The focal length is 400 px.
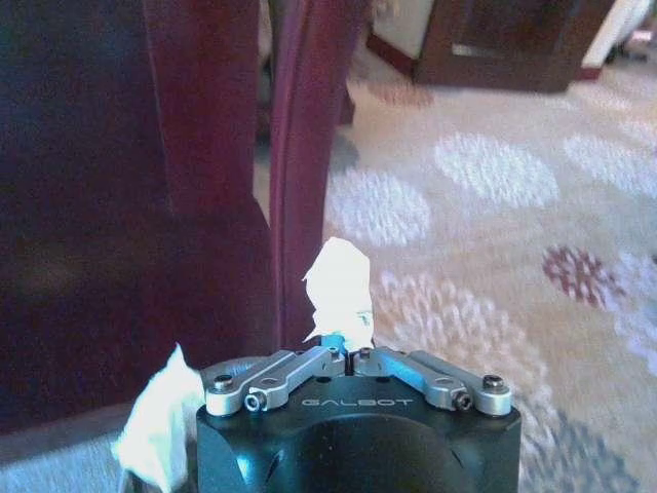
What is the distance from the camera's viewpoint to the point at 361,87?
1777 millimetres

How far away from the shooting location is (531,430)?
2.267 feet

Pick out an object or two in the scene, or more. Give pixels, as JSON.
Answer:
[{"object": "white paper wad", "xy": [341, 291]}]

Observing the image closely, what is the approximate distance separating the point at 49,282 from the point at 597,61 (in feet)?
8.943

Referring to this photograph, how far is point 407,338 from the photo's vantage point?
0.805 meters

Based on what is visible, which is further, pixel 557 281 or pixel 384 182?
pixel 384 182

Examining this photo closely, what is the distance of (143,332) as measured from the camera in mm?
674

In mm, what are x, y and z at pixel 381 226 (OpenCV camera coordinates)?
(152, -58, 1062)

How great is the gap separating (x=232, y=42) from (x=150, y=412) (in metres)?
0.593

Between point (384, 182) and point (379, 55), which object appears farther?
point (379, 55)

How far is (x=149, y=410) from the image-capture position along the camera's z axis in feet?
1.254

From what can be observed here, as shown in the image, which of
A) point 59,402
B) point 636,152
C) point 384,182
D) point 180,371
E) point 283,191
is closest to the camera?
point 180,371

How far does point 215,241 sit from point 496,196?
881 mm

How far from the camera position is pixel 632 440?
705mm

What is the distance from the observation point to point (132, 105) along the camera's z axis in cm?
69.3

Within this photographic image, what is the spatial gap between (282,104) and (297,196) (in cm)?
11.9

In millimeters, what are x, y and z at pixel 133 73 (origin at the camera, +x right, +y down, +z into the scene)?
(-312, -288, 655)

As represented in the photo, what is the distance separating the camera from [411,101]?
5.696 feet
